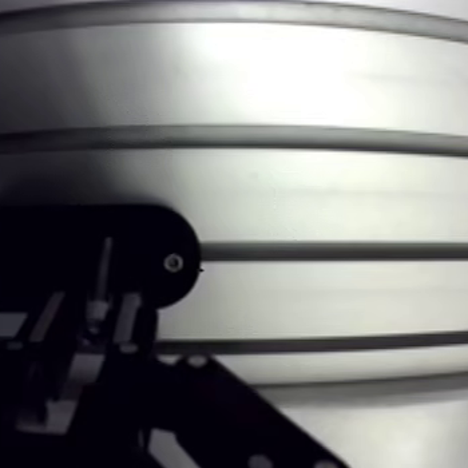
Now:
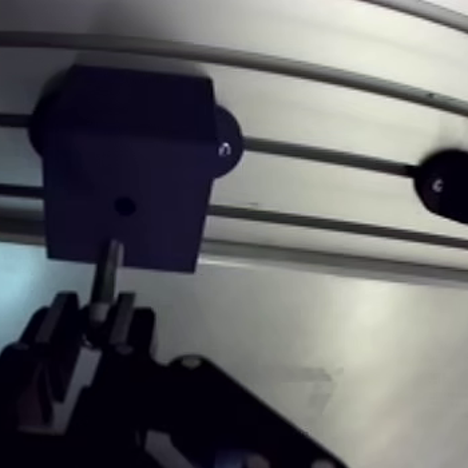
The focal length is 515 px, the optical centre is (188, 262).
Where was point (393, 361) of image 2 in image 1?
out of view
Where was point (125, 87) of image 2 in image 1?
out of view
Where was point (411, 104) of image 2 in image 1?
out of view
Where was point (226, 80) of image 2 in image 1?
out of view
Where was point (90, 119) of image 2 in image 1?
out of view
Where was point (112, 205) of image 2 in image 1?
out of view
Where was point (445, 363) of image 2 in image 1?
out of view
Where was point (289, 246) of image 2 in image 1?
out of view
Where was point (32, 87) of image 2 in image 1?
out of view
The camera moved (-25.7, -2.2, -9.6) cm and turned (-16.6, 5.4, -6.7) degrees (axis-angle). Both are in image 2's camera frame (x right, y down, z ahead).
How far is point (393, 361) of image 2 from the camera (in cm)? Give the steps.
In image 1: out of view, so can't triangulate
Depth by eye ≈ 40.9 cm
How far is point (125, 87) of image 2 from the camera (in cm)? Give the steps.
In image 1: out of view, so can't triangulate
Depth by eye ≈ 23.4 cm
